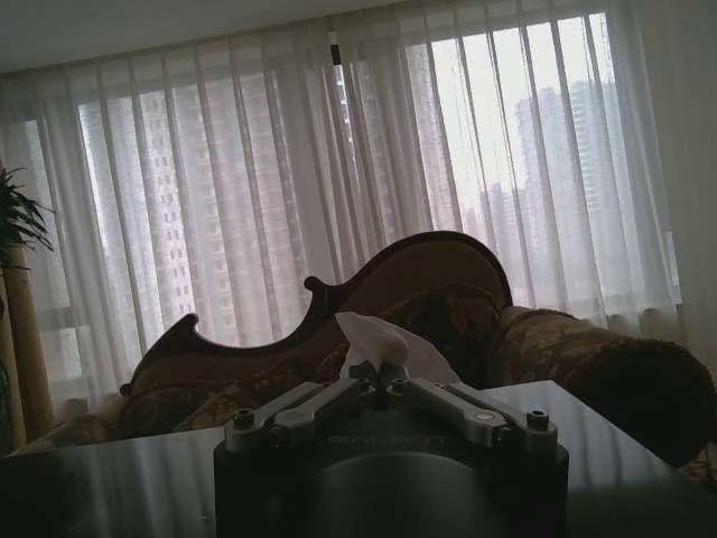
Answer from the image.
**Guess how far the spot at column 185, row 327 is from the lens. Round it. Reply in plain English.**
1.8 meters or so.

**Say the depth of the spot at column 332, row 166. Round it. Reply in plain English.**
About 2.4 meters from the camera.

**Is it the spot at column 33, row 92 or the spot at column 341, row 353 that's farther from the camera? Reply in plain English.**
The spot at column 33, row 92 is further.

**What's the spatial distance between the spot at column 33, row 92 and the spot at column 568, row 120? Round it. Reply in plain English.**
2.9 meters

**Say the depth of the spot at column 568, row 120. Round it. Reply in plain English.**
Somewhere near 2.3 meters.

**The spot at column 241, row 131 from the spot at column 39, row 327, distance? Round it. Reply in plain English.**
The distance is about 1.6 meters.

